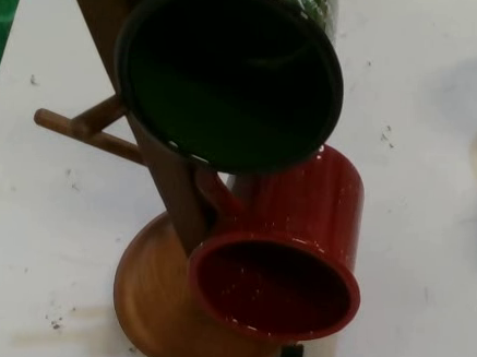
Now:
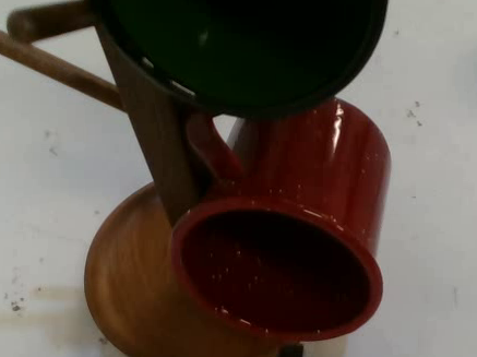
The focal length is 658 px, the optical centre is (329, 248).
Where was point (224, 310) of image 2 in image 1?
[233, 319]
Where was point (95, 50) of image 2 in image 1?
[103, 94]
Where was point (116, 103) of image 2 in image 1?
[137, 159]
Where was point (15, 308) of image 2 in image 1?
[55, 326]
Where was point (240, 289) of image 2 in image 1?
[245, 301]
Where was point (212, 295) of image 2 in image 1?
[222, 308]
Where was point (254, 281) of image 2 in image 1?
[257, 293]
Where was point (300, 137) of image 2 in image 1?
[287, 177]
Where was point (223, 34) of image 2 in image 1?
[222, 109]
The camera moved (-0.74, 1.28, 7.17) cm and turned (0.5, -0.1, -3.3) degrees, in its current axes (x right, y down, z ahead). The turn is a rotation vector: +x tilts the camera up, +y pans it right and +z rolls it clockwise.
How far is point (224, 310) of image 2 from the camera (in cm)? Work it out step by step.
Match in image 1: (233, 319)
Lens distortion: small
Without the rotation = (233, 319) rotated by (-0.5, 0.1, 3.3) degrees = (230, 319)
Disparity in y = 319 - 310 = 9 px, too small to triangulate
Depth ~ 33.5 cm
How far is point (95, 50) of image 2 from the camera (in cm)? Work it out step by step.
Match in image 1: (103, 94)
Lens distortion: small
Without the rotation = (103, 94) rotated by (-0.5, 0.1, 3.3) degrees = (114, 87)
Disparity in y = 87 - 50 = 37 px
Pixels from centre = 87 - 248 = -161 px
Depth = (focal length * move down - pixels from centre * move ahead) / disparity = (658 * 1.28 - (-161) * 7.17) / 37 = (842.24 - (-1154.37)) / 37 = 1996.61 / 37 = 54.0 cm
